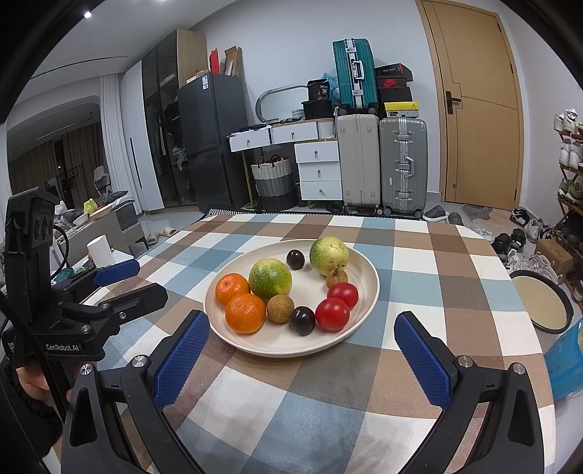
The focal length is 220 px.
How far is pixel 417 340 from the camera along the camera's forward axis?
81mm

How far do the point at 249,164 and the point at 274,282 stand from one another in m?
2.042

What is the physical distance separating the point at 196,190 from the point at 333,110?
63.10 inches

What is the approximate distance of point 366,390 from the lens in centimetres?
14.9

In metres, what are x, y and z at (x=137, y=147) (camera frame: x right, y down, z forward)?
(-2.296, -1.462, 2.233)

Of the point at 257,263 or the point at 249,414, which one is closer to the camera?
the point at 249,414

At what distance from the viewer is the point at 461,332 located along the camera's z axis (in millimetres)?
173

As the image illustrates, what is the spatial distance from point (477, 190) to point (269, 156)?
211.4 centimetres

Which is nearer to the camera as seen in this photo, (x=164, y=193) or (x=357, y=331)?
(x=357, y=331)

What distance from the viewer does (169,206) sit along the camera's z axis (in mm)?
2630

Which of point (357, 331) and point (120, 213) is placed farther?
point (120, 213)

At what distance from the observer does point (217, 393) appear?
0.157 m

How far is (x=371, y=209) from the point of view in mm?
1645

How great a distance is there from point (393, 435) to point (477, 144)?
2.254 meters

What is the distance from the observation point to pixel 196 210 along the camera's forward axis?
2.433m

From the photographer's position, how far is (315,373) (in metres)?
0.170

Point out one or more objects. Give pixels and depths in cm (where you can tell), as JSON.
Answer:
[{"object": "wide cream plate", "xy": [368, 291]}, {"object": "checked desk", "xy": [455, 263], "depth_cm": 27.3}]

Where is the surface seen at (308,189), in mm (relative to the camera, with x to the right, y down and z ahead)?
(46, -510, 1768)
